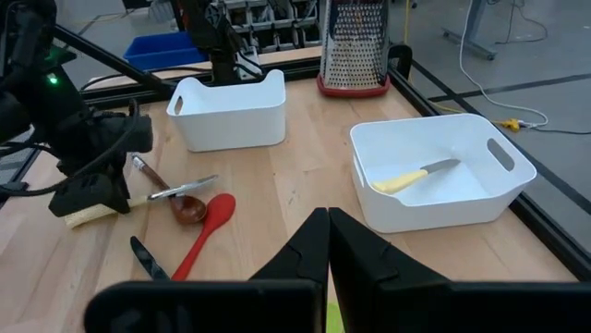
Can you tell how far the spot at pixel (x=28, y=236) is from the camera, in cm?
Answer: 41.4 cm.
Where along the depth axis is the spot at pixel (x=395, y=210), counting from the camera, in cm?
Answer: 34.7 cm.
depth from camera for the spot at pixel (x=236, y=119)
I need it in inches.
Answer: 19.0 in.
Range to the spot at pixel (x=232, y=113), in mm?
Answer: 474 mm.
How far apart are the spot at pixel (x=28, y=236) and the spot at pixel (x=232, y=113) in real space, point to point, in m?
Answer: 0.332 m.
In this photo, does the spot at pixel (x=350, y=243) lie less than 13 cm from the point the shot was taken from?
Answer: Yep.
